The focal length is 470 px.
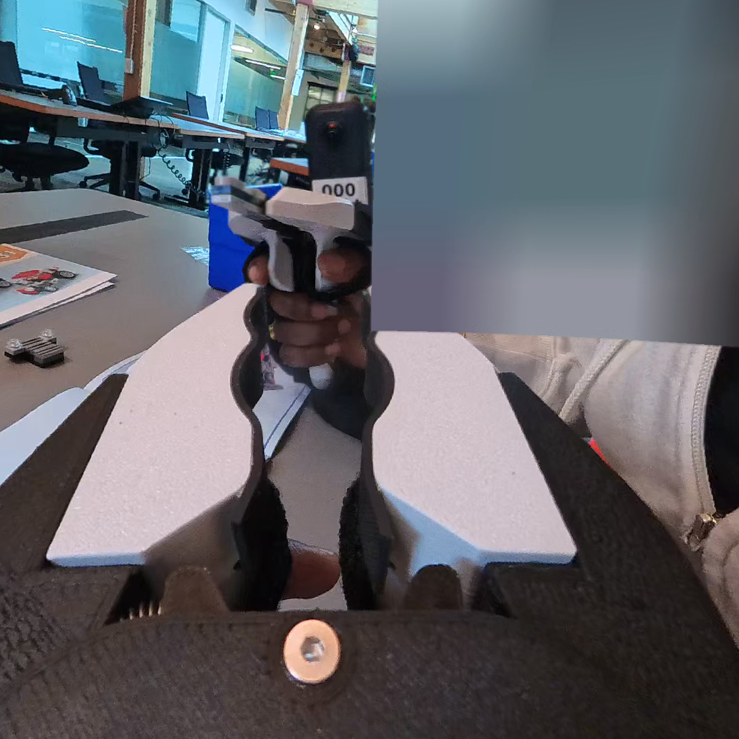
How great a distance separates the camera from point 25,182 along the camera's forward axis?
2.704 m

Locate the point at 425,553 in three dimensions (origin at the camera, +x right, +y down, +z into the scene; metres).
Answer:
(0.007, 0.025, 0.072)

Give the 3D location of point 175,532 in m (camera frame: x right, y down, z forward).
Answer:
(-0.027, 0.022, 0.064)

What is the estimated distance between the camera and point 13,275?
38.6cm

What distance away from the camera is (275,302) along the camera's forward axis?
26.3 centimetres

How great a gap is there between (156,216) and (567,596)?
2.713ft

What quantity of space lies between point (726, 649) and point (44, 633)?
0.077 m

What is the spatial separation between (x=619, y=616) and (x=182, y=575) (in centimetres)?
5.3

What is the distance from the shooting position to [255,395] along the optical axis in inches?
4.05

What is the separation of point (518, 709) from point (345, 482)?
22.8 centimetres

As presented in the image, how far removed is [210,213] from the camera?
17.85 inches

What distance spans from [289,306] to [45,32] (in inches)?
231.72

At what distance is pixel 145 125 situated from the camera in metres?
2.468

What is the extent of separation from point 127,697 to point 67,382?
0.288m

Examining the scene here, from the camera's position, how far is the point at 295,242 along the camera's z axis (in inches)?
9.54

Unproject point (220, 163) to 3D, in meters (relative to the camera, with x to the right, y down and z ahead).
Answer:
(-1.429, -1.957, 4.167)

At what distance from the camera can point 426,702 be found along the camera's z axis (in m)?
0.050

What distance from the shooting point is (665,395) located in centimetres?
23.9
